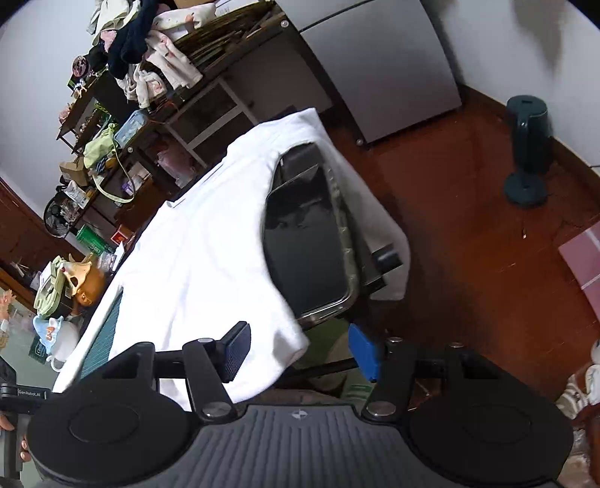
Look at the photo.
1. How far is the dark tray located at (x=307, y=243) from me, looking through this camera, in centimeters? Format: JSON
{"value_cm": 21.1}
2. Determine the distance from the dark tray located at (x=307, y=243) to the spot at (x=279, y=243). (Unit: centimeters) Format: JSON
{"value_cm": 3.2}
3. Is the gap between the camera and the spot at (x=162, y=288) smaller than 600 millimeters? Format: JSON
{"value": true}
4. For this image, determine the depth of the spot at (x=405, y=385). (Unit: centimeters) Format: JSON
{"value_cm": 6.5}
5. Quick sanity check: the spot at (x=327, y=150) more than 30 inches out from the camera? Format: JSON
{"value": false}
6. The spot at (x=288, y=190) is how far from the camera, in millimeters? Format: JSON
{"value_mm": 278}
